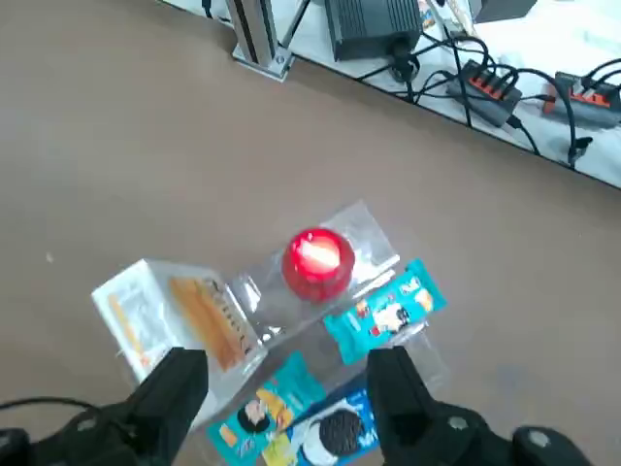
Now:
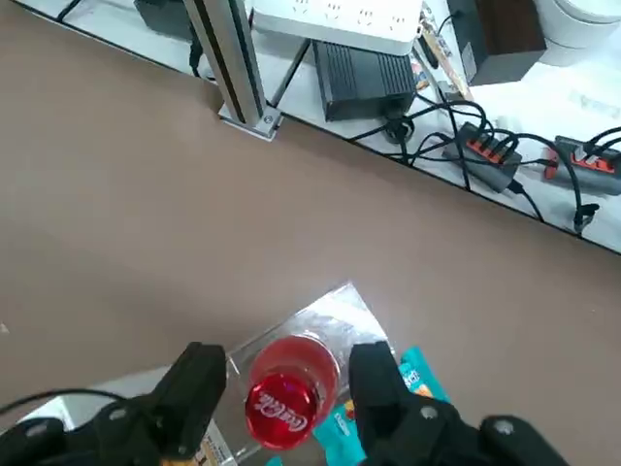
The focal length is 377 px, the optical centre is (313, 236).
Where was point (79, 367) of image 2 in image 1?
hidden
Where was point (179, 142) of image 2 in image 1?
[195, 83]
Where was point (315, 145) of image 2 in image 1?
[325, 84]
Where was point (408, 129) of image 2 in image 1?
[413, 67]
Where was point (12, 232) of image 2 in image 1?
[47, 171]
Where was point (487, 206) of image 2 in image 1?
[487, 141]
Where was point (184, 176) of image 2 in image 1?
[203, 115]
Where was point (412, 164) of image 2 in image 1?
[417, 102]
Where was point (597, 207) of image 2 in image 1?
[590, 140]
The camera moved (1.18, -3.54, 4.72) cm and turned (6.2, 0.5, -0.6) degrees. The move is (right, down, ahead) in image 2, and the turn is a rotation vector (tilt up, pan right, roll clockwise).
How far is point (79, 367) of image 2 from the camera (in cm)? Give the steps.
Same point in image 1: hidden, so can't triangulate
Depth ≈ 45.8 cm
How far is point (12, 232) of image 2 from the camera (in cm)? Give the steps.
Same point in image 1: (47, 171)
Lens distortion: small
Without the rotation = (47, 171) rotated by (-6.2, -0.5, 0.6) degrees = (46, 209)
Shift in x = 46 − 12 = 34 px
Pixels from centre = 46 − 313 = -267 px
Depth = (focal length × move right − pixels from centre × move ahead) ÷ shift = (377 × 1.18 − (-267) × 4.72) ÷ 34 = (444.86 − (-1260.24)) ÷ 34 = 1705.1 ÷ 34 = 50.1 cm
